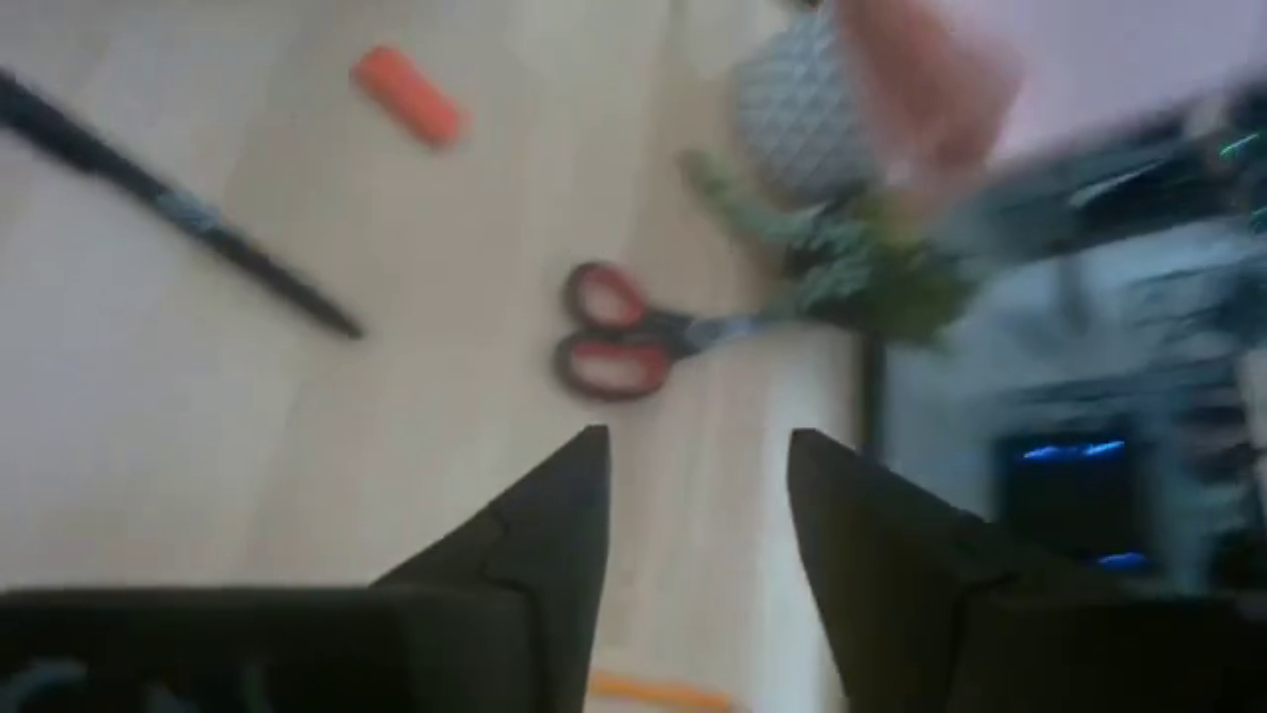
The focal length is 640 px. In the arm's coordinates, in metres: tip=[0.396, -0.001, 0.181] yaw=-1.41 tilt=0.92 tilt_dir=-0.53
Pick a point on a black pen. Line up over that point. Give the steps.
Black pen: at (68, 141)
Where the gripper would land: (344, 513)
Gap right in the image: about -0.106 m
Gap up in the image: about 0.113 m
Image right, in the arm's axes = (cos(yaw), sin(yaw)) = (cos(-1.41), sin(-1.41)) = (0.160, -0.987)
Image up, in the arm's axes = (-sin(yaw), cos(yaw)) = (0.987, 0.160)
Move = gap right * image right + gap up * image up = -0.106 * (0.160, -0.987) + 0.113 * (0.987, 0.160) = (0.095, 0.123) m
Target = tip + move = (0.396, -0.001) + (0.095, 0.123) = (0.491, 0.122) m
Distance to move = sqrt(0.095^2 + 0.123^2) = 0.155 m
Lined up before moving (within 0.02 m)? 0.155 >= 0.02, so no
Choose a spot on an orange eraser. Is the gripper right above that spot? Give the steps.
Orange eraser: at (385, 72)
Where the gripper would land: (344, 513)
Gap right in the image: about -0.013 m (as if seen from straight overhead; perspective puts the point's pixel right of the landing spot)
Gap up in the image: about 0.191 m
Image right, in the arm's axes = (cos(yaw), sin(yaw)) = (cos(-1.41), sin(-1.41)) = (0.160, -0.987)
Image up, in the arm's axes = (-sin(yaw), cos(yaw)) = (0.987, 0.160)
Move = gap right * image right + gap up * image up = -0.013 * (0.160, -0.987) + 0.191 * (0.987, 0.160) = (0.186, 0.043) m
Target = tip + move = (0.396, -0.001) + (0.186, 0.043) = (0.582, 0.042) m
Distance to move = sqrt(0.186^2 + 0.043^2) = 0.191 m
Lined up (within 0.02 m)? 0.191 >= 0.02, so no
